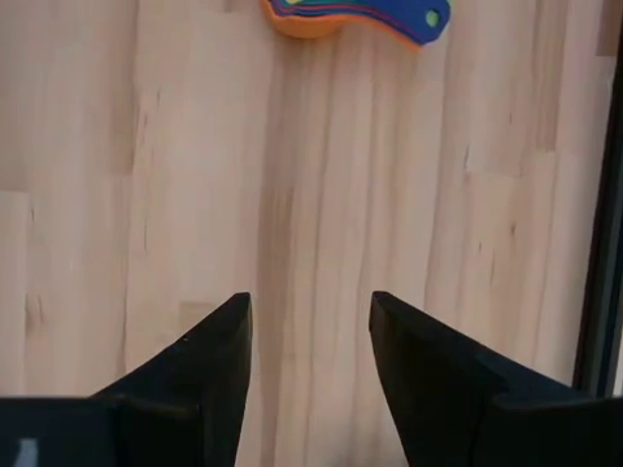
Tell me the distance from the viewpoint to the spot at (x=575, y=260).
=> 36.8 centimeters
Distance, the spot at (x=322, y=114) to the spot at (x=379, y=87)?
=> 5.1 centimeters
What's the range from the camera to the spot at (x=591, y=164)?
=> 36.3 centimeters
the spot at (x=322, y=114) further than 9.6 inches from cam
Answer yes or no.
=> Yes
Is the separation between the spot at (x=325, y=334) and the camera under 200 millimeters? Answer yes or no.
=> No
